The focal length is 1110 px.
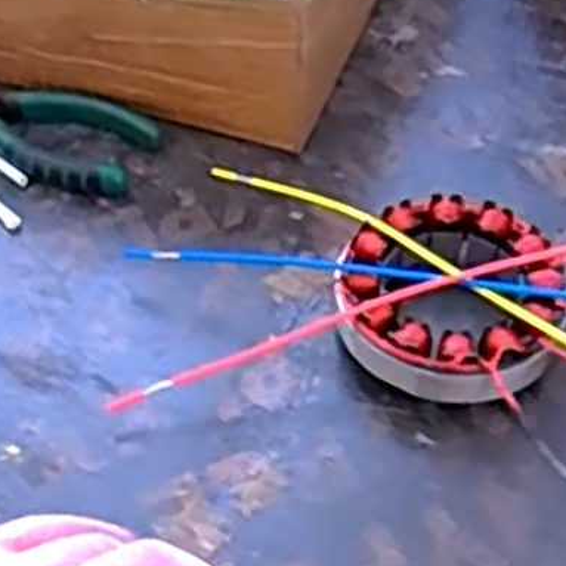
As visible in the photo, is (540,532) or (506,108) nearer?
(540,532)

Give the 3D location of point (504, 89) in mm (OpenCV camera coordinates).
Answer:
(109, -96, 547)

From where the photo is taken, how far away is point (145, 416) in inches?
16.75

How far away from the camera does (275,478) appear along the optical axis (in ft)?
1.34

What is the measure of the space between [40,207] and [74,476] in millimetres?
139

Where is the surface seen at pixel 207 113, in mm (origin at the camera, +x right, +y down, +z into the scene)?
(-35, -80, 514)

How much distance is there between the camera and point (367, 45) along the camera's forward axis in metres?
0.57

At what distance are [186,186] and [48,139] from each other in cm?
7.8

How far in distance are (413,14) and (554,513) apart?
297mm

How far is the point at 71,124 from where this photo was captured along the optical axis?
528mm

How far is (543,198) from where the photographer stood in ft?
1.64

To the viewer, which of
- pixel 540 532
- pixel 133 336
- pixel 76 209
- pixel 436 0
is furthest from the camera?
pixel 436 0

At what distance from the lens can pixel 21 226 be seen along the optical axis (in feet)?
1.60

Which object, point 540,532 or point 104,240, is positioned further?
point 104,240

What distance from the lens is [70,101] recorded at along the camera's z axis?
1.708 ft

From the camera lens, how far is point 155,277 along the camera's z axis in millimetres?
466

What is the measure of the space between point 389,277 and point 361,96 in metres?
0.14

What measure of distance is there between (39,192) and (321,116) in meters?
0.14

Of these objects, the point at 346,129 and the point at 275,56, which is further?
the point at 346,129

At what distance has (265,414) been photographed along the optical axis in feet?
1.40

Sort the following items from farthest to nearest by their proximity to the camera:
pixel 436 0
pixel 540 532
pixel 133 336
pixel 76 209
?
pixel 436 0 > pixel 76 209 > pixel 133 336 > pixel 540 532

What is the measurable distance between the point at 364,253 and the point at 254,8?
113 mm

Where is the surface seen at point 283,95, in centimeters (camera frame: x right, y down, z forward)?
(0.0, -8.3, 48.5)
